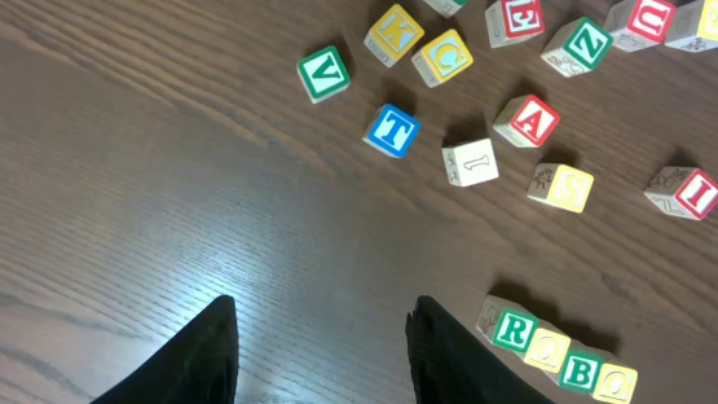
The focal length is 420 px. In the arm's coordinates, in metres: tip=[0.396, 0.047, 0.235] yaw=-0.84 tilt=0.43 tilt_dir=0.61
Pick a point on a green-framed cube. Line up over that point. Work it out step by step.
Green-framed cube: pixel (321, 69)
Where the gripper would land: (300, 205)
Error right in the image: about 0.013 m
Error up in the image: about 0.101 m
Image right, in the arm's axes = (cos(yaw), sin(yaw)) = (cos(-0.84), sin(-0.84)) = (0.667, -0.745)
Image up, in the arm's axes = (-sin(yaw), cos(yaw)) = (0.745, 0.667)
Move = error right * image right + error up * image up = 0.013 * (0.667, -0.745) + 0.101 * (0.745, 0.667) = (0.084, 0.058) m
Goal = tip + move = (0.396, 0.047) + (0.084, 0.058) = (0.480, 0.105) m
Distance to move = sqrt(0.084^2 + 0.058^2) = 0.102 m
Lined up already (within 0.02 m)? 0.102 >= 0.02, so no
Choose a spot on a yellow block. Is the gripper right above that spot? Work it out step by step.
Yellow block: pixel (571, 185)
Where the gripper would land: (300, 205)
Error right in the image: about 0.201 m
Error up in the image: about 0.020 m
Image right, in the arm's axes = (cos(yaw), sin(yaw)) = (cos(-0.84), sin(-0.84)) = (0.667, -0.745)
Image up, in the arm's axes = (-sin(yaw), cos(yaw)) = (0.745, 0.667)
Move = error right * image right + error up * image up = 0.201 * (0.667, -0.745) + 0.020 * (0.745, 0.667) = (0.149, -0.136) m
Goal = tip + move = (0.396, 0.047) + (0.149, -0.136) = (0.545, -0.089) m
Distance to move = sqrt(0.149^2 + (-0.136)^2) = 0.202 m
Lined up (within 0.02 m)? 0.202 >= 0.02, so no
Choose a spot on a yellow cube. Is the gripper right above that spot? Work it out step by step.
Yellow cube: pixel (441, 60)
Where the gripper would land: (300, 205)
Error right in the image: about 0.100 m
Error up in the image: about 0.110 m
Image right, in the arm's axes = (cos(yaw), sin(yaw)) = (cos(-0.84), sin(-0.84)) = (0.667, -0.745)
Image up, in the arm's axes = (-sin(yaw), cos(yaw)) = (0.745, 0.667)
Move = error right * image right + error up * image up = 0.100 * (0.667, -0.745) + 0.110 * (0.745, 0.667) = (0.149, -0.001) m
Goal = tip + move = (0.396, 0.047) + (0.149, -0.001) = (0.545, 0.046) m
Distance to move = sqrt(0.149^2 + (-0.001)^2) = 0.149 m
Lined up (within 0.02 m)? 0.149 >= 0.02, so no
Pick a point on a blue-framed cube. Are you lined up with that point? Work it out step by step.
Blue-framed cube: pixel (392, 130)
Where the gripper would land: (300, 205)
Error right in the image: about 0.065 m
Error up in the image: about 0.060 m
Image right, in the arm's axes = (cos(yaw), sin(yaw)) = (cos(-0.84), sin(-0.84)) = (0.667, -0.745)
Image up, in the arm's axes = (-sin(yaw), cos(yaw)) = (0.745, 0.667)
Move = error right * image right + error up * image up = 0.065 * (0.667, -0.745) + 0.060 * (0.745, 0.667) = (0.088, -0.008) m
Goal = tip + move = (0.396, 0.047) + (0.088, -0.008) = (0.484, 0.039) m
Distance to move = sqrt(0.088^2 + (-0.008)^2) = 0.088 m
Lined up (within 0.02 m)? 0.088 >= 0.02, so no
